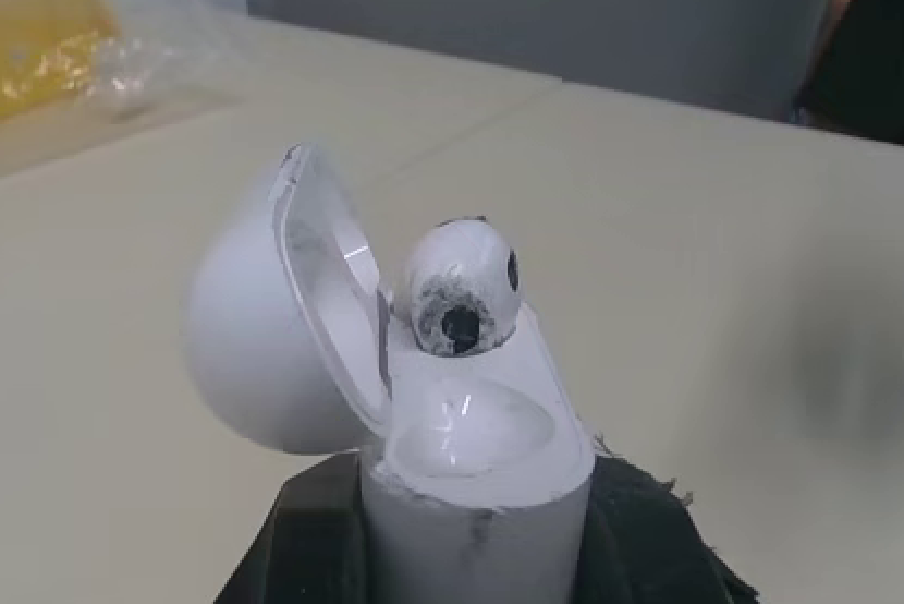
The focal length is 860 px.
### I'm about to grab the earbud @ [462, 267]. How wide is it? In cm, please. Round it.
1

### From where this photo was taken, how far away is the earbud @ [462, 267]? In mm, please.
81

